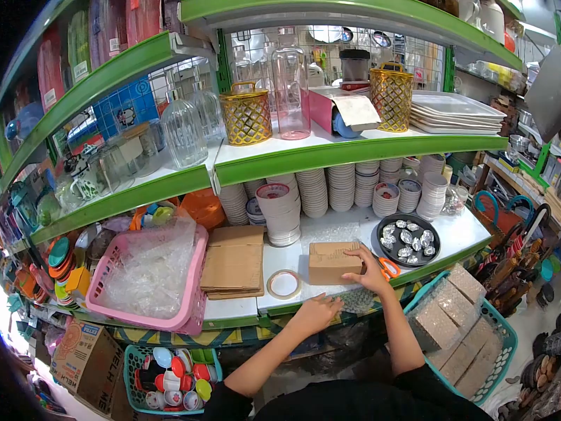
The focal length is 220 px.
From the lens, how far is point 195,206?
0.768 metres

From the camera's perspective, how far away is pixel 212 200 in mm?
794

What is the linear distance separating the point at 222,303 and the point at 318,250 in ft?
0.988

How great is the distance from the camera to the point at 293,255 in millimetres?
638

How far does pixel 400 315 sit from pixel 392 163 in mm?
477

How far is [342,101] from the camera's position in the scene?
346 mm

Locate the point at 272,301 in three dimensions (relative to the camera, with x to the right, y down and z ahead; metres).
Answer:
(-0.025, 0.238, 0.530)

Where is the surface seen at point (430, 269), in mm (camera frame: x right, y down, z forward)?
(448, 183, 518)

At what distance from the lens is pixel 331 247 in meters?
0.534

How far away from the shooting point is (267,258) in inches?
25.25

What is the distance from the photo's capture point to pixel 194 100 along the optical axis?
0.391 m

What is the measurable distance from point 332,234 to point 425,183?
0.362 meters

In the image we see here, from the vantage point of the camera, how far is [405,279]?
51.5 centimetres

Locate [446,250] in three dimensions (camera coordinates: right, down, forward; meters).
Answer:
(0.514, 0.129, 0.515)

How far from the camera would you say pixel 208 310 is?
0.527 meters
